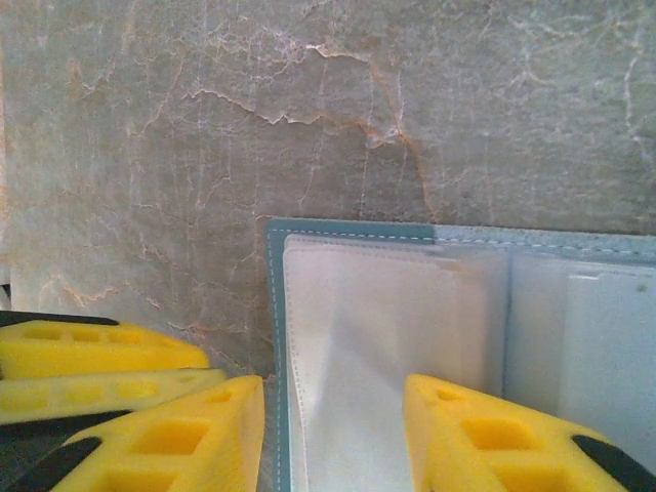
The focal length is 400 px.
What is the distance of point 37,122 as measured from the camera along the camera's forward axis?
0.962 ft

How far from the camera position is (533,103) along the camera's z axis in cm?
8.0

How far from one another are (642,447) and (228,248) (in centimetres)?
13.1

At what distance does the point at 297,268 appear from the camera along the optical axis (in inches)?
4.94

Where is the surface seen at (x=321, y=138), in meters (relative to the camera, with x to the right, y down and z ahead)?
(-0.003, -0.030, 0.117)

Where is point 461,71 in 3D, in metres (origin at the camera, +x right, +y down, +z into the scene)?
(0.029, -0.038, 0.089)

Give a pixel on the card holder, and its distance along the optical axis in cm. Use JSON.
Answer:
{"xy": [390, 308], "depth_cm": 10.2}

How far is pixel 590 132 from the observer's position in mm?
75

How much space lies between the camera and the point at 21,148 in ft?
1.084

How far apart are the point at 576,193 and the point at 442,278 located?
0.032m

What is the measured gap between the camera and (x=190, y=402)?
76 millimetres

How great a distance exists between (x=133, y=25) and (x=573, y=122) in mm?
191

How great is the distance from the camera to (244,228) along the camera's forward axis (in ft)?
0.479

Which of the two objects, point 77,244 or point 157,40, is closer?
point 157,40

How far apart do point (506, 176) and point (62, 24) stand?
279 millimetres

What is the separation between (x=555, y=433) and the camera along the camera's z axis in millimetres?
64

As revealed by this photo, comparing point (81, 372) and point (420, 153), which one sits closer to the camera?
point (420, 153)

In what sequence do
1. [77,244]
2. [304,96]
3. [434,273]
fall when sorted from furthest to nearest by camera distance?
[77,244] > [304,96] > [434,273]
